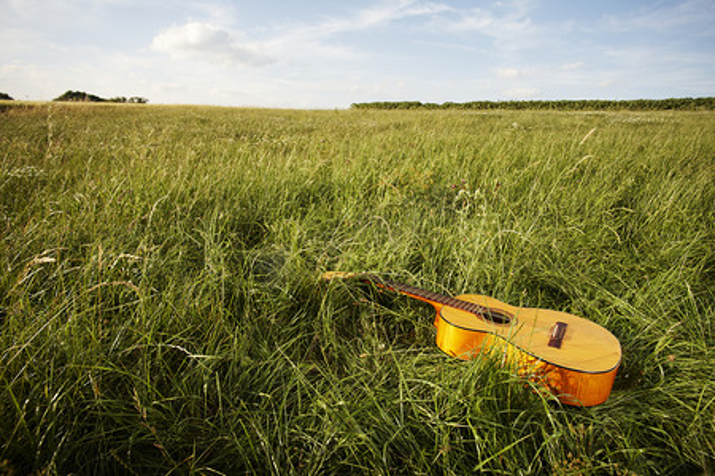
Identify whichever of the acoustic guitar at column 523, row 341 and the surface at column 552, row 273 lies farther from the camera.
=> Of the pair the acoustic guitar at column 523, row 341 and the surface at column 552, row 273, the one farther out is the surface at column 552, row 273.
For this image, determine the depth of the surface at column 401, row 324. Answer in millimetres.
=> The surface at column 401, row 324 lies at roughly 1400 mm from the camera.
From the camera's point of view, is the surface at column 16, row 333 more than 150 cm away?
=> no
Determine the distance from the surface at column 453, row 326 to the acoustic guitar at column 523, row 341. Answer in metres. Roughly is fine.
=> The distance separating the surface at column 453, row 326 and the acoustic guitar at column 523, row 341 is roughly 0.20 m.
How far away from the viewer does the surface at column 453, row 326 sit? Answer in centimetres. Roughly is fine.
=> The distance between the lens and the surface at column 453, row 326 is 120 cm.
